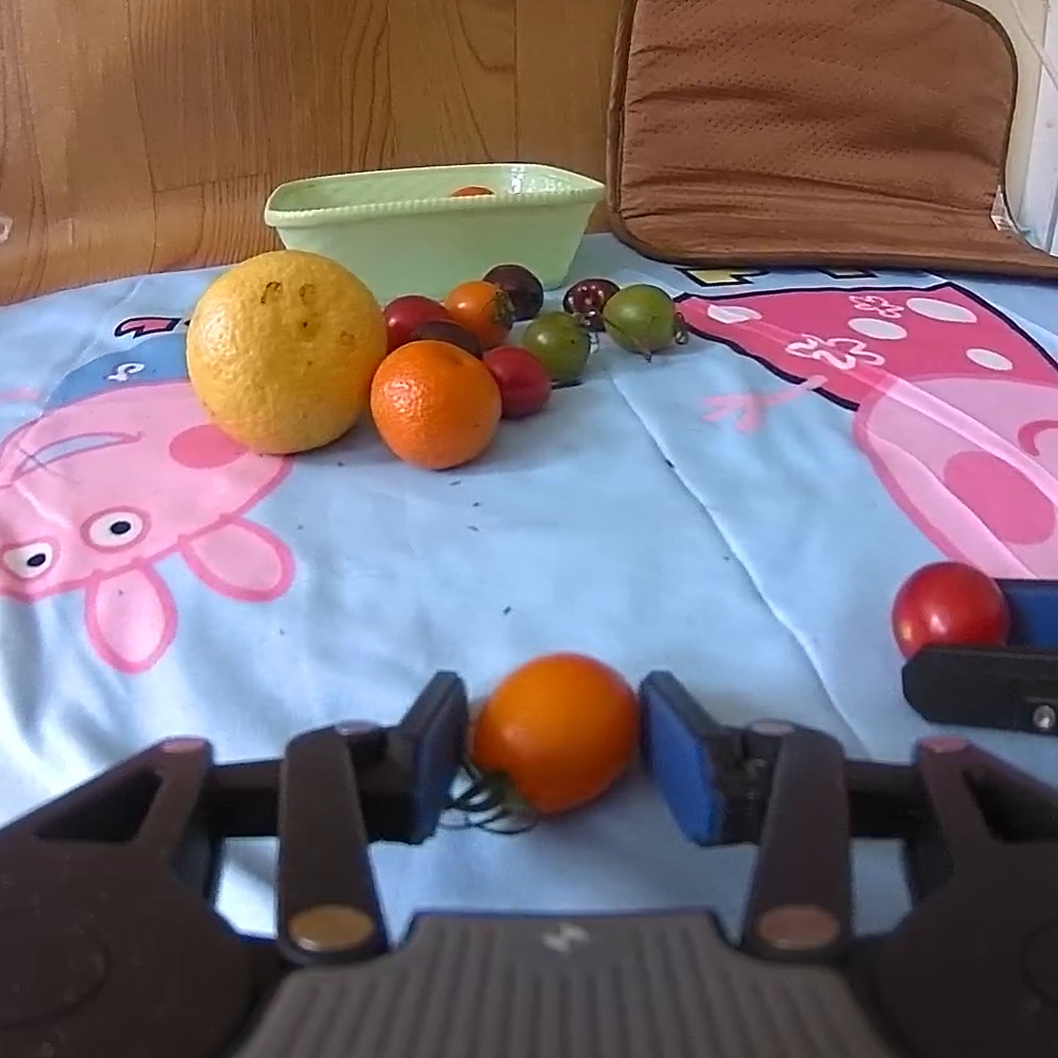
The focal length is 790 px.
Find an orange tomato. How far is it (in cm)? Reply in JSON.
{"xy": [555, 729], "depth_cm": 13.1}
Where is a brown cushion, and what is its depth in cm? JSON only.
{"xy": [810, 97], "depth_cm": 52.0}
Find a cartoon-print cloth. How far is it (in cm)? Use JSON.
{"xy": [598, 502], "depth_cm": 22.8}
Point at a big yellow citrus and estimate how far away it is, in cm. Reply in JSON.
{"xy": [286, 353], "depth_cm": 22.1}
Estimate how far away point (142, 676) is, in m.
0.166
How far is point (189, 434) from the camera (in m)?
0.262
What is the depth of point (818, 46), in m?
0.497
